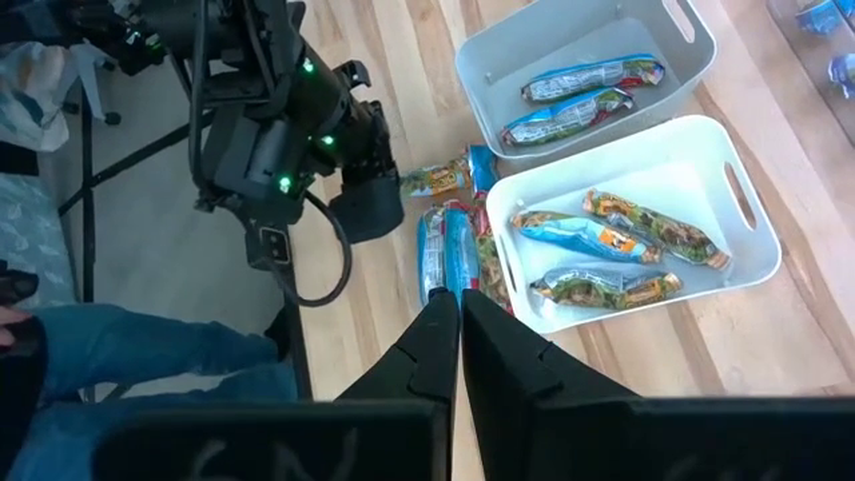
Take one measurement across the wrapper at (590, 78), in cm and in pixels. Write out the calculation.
Actual size ≈ 12.9 cm
Edges: (523, 90), (662, 66)
Size in pixels = √((662 − 523)² + (90 − 66)²) = 141 px
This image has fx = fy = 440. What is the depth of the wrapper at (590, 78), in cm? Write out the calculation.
Depth = focal length × actual size / size in pixels = 440 × 12.9 / 141 = 40.3 cm
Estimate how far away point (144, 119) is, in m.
2.050
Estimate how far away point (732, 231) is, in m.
0.360
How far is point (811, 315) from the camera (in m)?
0.351
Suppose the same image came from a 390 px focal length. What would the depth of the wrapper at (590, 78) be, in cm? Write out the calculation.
Depth = focal length × actual size / size in pixels = 390 × 12.9 / 141 = 35.7 cm
